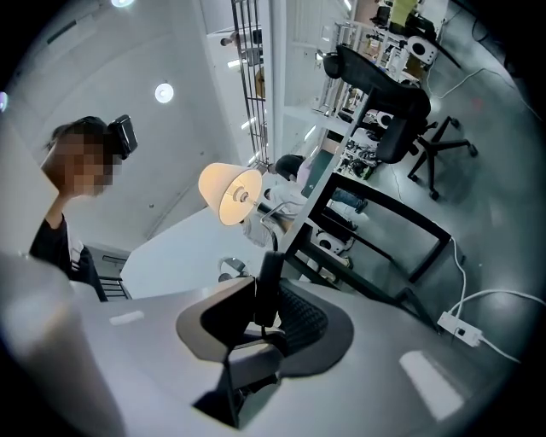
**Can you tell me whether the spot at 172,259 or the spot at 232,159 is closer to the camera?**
The spot at 172,259

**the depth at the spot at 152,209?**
4.32 m

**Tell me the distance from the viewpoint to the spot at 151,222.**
4.52 m

